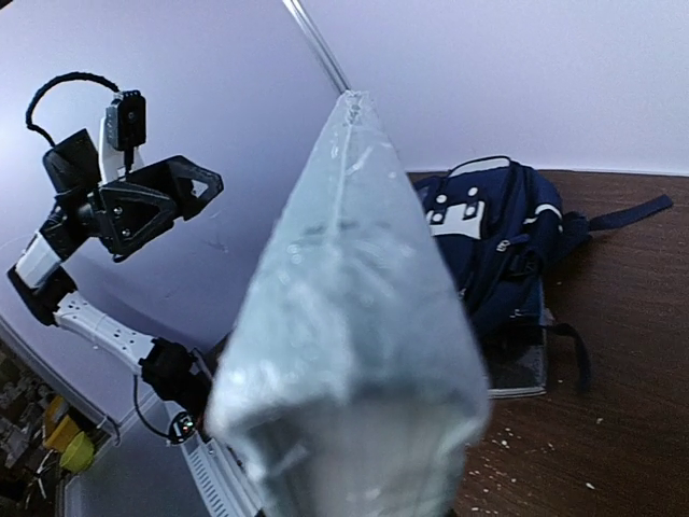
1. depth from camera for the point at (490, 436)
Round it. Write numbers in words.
Thirty-three centimetres.
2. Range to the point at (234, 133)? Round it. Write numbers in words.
Seventy-eight centimetres.
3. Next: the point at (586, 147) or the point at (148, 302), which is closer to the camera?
The point at (586, 147).
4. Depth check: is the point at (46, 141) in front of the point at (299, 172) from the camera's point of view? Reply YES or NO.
YES.
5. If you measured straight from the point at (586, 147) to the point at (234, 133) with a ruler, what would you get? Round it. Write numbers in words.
Seventy-five centimetres.
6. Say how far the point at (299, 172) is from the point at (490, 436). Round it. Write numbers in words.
Seventy-five centimetres.
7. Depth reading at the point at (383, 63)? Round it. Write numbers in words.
Seventy-nine centimetres.
